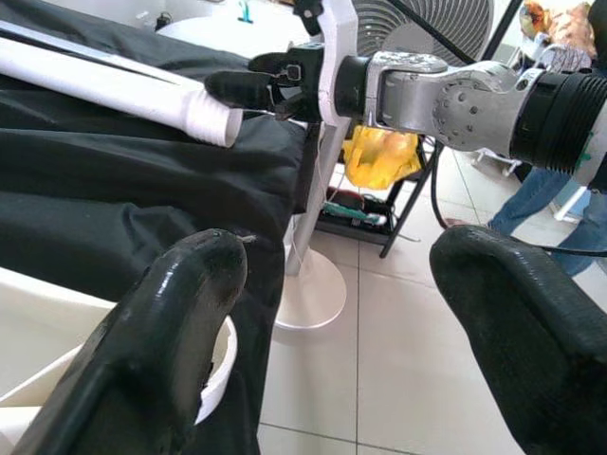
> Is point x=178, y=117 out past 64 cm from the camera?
No
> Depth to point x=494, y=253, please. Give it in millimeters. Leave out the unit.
77
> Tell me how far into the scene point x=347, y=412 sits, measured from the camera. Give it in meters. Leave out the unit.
0.846
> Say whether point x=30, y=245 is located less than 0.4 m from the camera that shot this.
Yes
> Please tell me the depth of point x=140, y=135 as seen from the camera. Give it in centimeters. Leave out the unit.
29.7
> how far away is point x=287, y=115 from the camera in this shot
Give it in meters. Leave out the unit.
0.297
